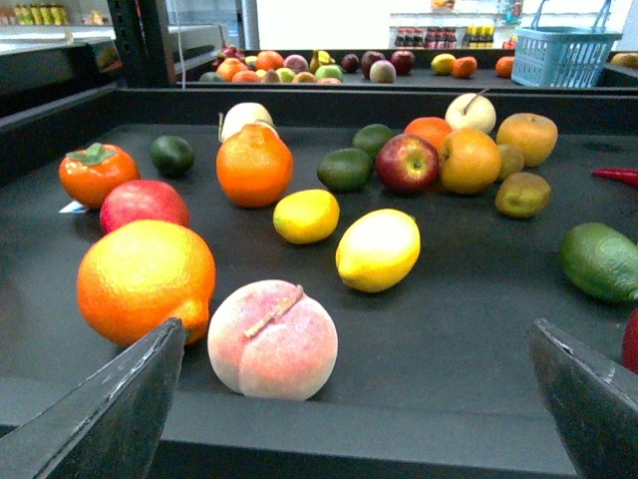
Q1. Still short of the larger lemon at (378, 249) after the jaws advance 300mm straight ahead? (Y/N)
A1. N

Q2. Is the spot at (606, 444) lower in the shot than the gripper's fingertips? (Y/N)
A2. Y.

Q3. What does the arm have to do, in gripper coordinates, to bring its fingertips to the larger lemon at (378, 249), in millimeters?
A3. Measured from the fingertips in the gripper's frame, the larger lemon at (378, 249) lies 43mm to the right, 109mm down and 224mm forward.

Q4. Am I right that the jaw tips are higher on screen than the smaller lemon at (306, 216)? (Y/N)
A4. N.

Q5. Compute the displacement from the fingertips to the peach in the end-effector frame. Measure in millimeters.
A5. 36mm to the left, 95mm down and 98mm forward in the gripper frame.

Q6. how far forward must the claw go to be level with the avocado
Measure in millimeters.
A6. Estimated 220mm.

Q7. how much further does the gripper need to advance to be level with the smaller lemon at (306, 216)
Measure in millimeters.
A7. Roughly 308mm ahead of the tips.

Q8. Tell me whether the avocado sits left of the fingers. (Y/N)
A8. N

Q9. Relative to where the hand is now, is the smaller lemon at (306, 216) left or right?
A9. From what I can see, left.

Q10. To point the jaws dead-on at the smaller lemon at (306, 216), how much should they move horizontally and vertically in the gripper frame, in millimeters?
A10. Aligning the claw with the smaller lemon at (306, 216) in the end effector's frame takes 23mm to the left and 117mm down.

